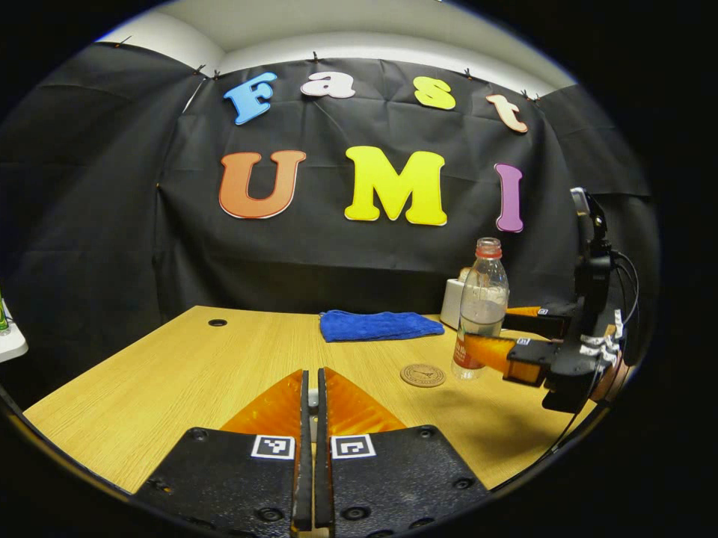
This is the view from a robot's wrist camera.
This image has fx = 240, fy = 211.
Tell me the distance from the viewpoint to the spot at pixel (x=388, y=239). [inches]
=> 29.1 inches
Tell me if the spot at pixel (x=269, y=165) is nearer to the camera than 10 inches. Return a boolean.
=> False
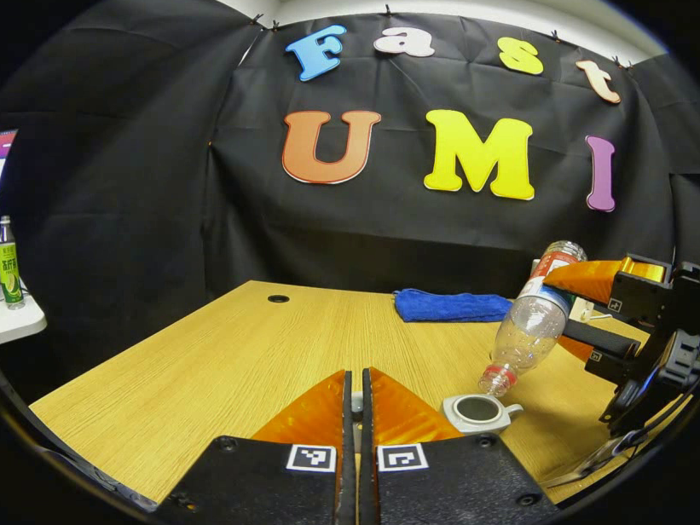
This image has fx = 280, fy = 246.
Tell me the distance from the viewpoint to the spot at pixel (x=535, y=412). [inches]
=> 8.7 inches
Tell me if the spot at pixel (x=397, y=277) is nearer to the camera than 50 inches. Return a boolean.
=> True
